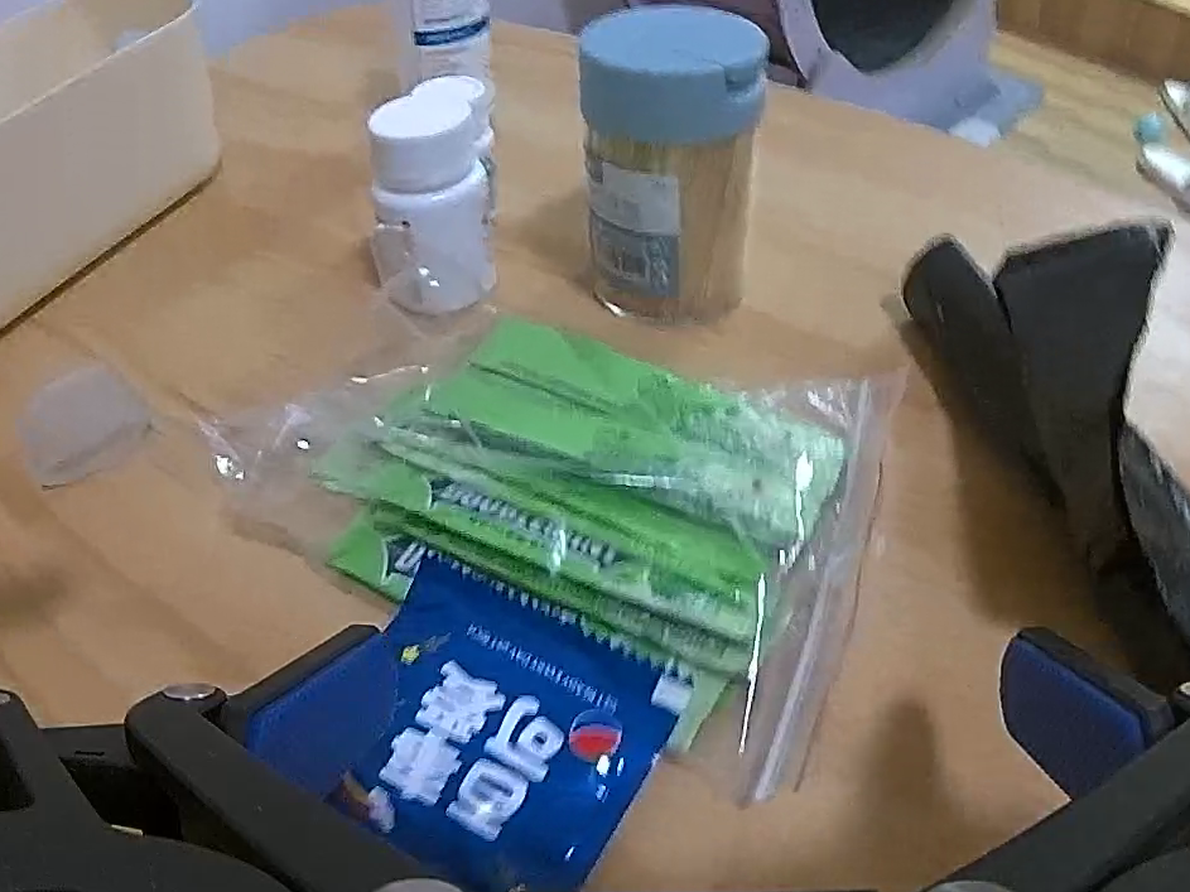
Prompt: left or right: which way does the green packet bag at (372, 553) go to reach the container at (37, 143)?
Response: left

Prompt: Say whether the container at (37, 143) appears up or down from the green packet bag at (372, 553) in the image.
Response: up

Prompt: In the wrist camera image, does the green packet bag at (372, 553) need to be moved right or left to be at the blue-lidded jar?
Response: right

Prompt: If the fingers spread to 3 cm, is the blue-lidded jar narrow enough for them? True or false?
Response: false

Prompt: To get the blue-lidded jar to the green packet bag at (372, 553), which way does it have to go in the frame: down or up?
Response: down

